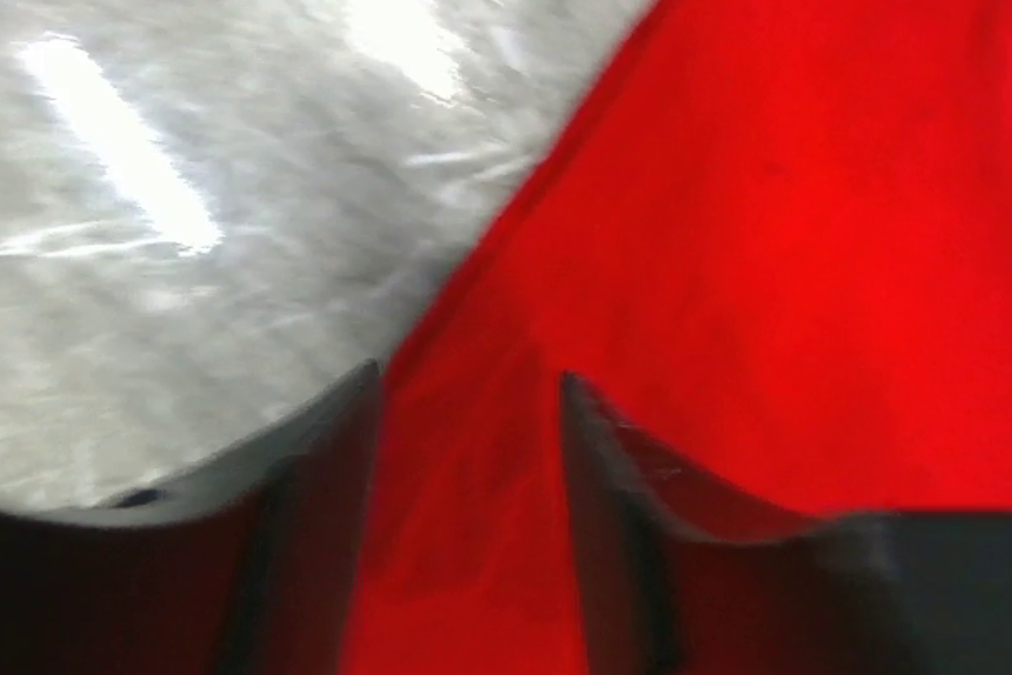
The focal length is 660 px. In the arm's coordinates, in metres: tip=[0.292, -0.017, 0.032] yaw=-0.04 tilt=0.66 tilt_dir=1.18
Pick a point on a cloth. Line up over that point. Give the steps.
Cloth: at (769, 239)
Going straight down, the gripper lands at: (450, 352)
Error right in the image ≈ 0.087 m
Error up in the image ≈ 0.028 m
Image right, in the arm's axes = (cos(yaw), sin(yaw)) = (cos(-0.04), sin(-0.04)) = (0.999, -0.040)
Image up, in the arm's axes = (-sin(yaw), cos(yaw)) = (0.040, 0.999)
Move = error right · image right + error up · image up = 0.087 · (0.999, -0.040) + 0.028 · (0.040, 0.999) = (0.088, 0.024) m
New position = tip + move = (0.292, -0.017) + (0.088, 0.024) = (0.380, 0.007) m
Length of the move = √(0.088² + 0.024²) = 0.091 m
Lined up before the move (within 0.02 m)? 0.091 ≥ 0.02, so no
